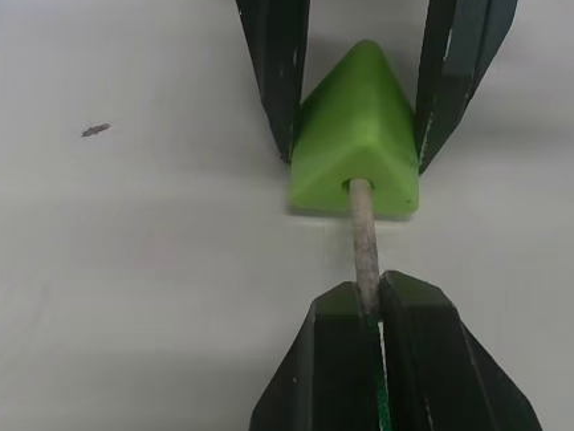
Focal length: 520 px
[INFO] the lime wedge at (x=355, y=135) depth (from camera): 11 cm
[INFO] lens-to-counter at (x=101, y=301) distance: 12 cm
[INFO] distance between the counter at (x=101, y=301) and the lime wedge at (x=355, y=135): 7 cm
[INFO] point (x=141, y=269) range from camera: 13 cm
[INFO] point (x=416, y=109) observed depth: 12 cm
